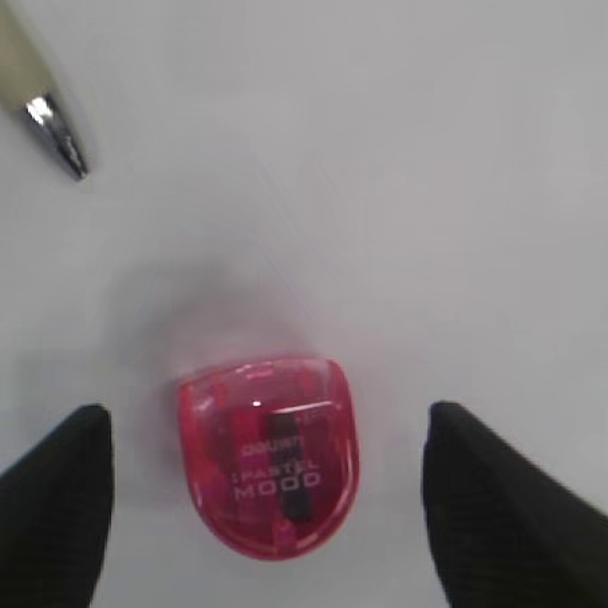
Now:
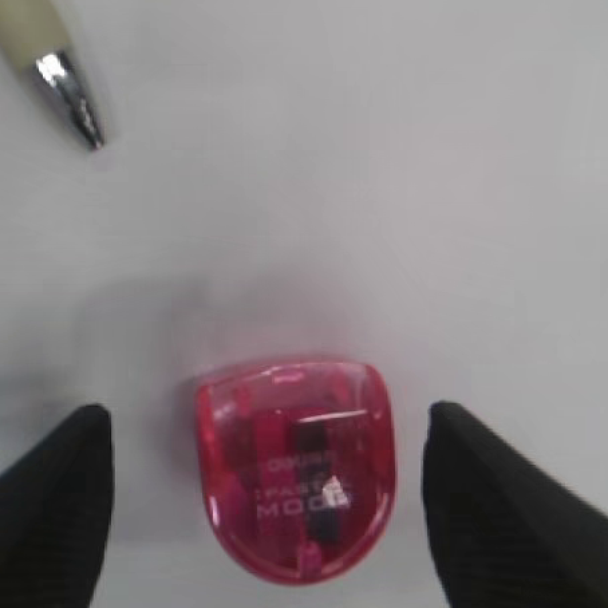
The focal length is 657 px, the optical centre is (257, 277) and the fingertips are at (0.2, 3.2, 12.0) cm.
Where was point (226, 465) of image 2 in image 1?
[206, 452]
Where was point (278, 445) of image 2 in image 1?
[252, 434]
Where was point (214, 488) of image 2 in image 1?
[196, 473]
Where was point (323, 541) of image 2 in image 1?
[296, 519]
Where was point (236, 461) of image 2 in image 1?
[215, 449]
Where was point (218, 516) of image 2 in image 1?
[201, 498]
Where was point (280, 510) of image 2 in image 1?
[256, 491]
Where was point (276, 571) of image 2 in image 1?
[255, 546]
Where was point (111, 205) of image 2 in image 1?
[98, 227]
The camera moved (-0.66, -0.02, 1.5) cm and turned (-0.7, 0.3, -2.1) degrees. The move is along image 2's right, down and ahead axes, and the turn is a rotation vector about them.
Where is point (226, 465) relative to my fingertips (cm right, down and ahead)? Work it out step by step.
Same point in image 1: (206, 452)
Lens distortion: small
Without the rotation = (206, 452) rotated by (0.7, -0.3, 2.1) degrees = (196, 441)
Disparity in x = 196 - 226 = -30 px
Pixels from centre = 196 - 257 = -61 px
Depth = (focal length × move right - pixels from centre × move ahead) / disparity = (657 × (-0.66) - (-61) × 1.5) / (-30) = (-433.62 - (-91.5)) / (-30) = -342.12 / (-30) = 11.4 cm
Right of the camera = (x - centre x) × depth / focal length = (226 - 257) × 11.4 / 657 = -0.5 cm
Down from the camera = (y - centre y) × depth / focal length = (465 - 277) × 11.4 / 657 = 3.3 cm
Offset = (right, down, depth) - fingertips = (-0.5, 3.3, 11.4) - (0.2, 3.2, 12.0) = (-0.7, 0.1, -0.6) cm
Between the fingers? yes
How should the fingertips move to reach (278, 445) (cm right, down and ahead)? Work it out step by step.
Same point in image 1: (252, 434)
Lens distortion: small
Without the rotation = (252, 434) rotated by (0.7, -0.3, 2.1) degrees = (243, 425)
Disparity in x = 243 - 278 = -35 px
Pixels from centre = 243 - 257 = -14 px
Depth = (focal length × move right - pixels from centre × move ahead) / disparity = (657 × (-0.66) - (-14) × 1.5) / (-35) = (-433.62 - (-21)) / (-35) = -412.62 / (-35) = 11.8 cm
Right of the camera = (x - centre x) × depth / focal length = (278 - 257) × 11.8 / 657 = 0.4 cm
Down from the camera = (y - centre y) × depth / focal length = (445 - 277) × 11.8 / 657 = 3.0 cm
Offset = (right, down, depth) - fingertips = (0.4, 3.0, 11.8) - (0.2, 3.2, 12.0) = (0.2, -0.2, -0.2) cm
Between the fingers? yes
